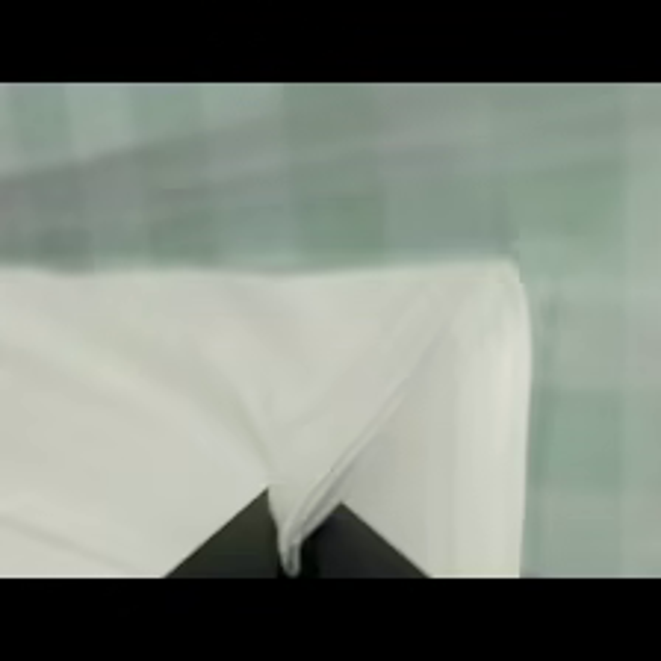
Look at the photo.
What's the z-distance of the point at (517,137) from the camera, in centimeters? Return JSON. -> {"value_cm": 22.7}
What's the distance from my viewpoint to the point at (396,290), in centimeters? Return JSON. -> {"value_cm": 26.4}
Which is closer to the camera if you compare the point at (606,364) and the point at (290,160)? Return JSON. -> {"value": "point at (606,364)"}
Which has more distance from the camera: the point at (650,423) or the point at (388,290)? Return JSON. -> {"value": "point at (388,290)"}
The point at (556,385) — depth, in centimeters? Return JSON. -> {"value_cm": 24.1}
distance the point at (556,385) and the point at (290,160)
I need it in centimeters. Return JSON. -> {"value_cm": 13.4}
